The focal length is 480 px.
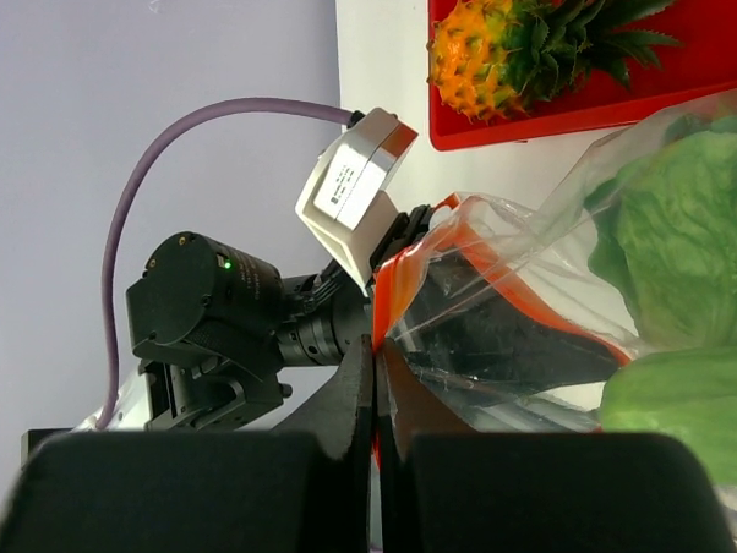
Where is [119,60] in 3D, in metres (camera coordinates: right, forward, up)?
(-0.367, 0.712, 0.319)

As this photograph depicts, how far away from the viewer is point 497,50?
33.9 cm

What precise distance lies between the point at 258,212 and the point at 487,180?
455mm

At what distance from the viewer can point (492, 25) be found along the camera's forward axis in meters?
0.339

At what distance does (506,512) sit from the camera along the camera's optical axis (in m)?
0.030

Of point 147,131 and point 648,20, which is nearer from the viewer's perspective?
point 648,20

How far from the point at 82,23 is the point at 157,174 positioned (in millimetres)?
224

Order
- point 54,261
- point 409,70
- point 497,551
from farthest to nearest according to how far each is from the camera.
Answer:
1. point 54,261
2. point 409,70
3. point 497,551

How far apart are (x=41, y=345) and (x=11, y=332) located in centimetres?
4.2

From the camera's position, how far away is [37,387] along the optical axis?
28.58 inches

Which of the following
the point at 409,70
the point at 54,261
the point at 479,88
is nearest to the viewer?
the point at 479,88

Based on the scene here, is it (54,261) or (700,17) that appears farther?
(54,261)

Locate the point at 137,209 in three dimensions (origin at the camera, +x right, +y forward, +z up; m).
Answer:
(-0.357, 0.749, 0.103)

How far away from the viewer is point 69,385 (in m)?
0.743

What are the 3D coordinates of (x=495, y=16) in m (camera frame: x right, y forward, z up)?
(0.090, 0.338, 0.185)

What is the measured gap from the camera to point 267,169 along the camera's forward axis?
826 millimetres

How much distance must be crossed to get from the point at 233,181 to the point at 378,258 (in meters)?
0.635

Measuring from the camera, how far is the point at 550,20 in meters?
0.319

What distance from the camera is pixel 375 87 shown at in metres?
0.700

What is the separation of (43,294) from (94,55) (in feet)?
1.167

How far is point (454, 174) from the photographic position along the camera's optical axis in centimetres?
55.0

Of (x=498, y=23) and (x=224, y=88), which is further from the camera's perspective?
(x=224, y=88)
